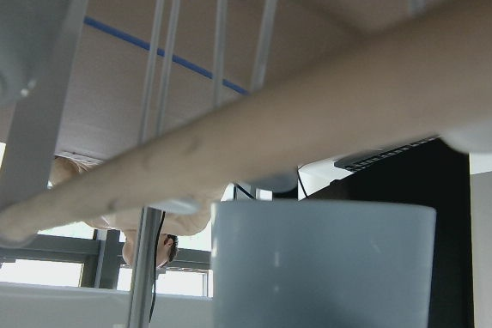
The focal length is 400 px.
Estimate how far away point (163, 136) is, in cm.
7.4
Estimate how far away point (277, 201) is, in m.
0.093
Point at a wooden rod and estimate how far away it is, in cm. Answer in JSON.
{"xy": [466, 62], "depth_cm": 6.0}
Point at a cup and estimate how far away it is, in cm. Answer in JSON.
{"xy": [323, 281], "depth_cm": 8.7}
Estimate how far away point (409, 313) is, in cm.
9.4
